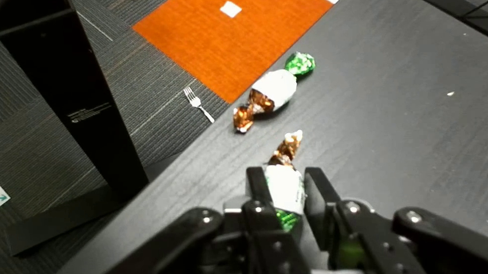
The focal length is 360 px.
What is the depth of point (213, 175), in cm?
19.4
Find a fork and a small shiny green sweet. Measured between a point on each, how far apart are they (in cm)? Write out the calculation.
Fork: pixel (195, 102), depth ≈ 109.3 cm
Small shiny green sweet: pixel (300, 62), depth ≈ 21.8 cm
Difference across the image ≈ 14.9 cm
Depth difference = 109.3 - 21.8 = 87.5 cm
Total distance = √(difference across the image² + depth difference²) = √(14.9² + 87.5²) = 88.8 cm
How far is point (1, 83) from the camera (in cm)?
110.3
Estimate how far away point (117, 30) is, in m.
1.194
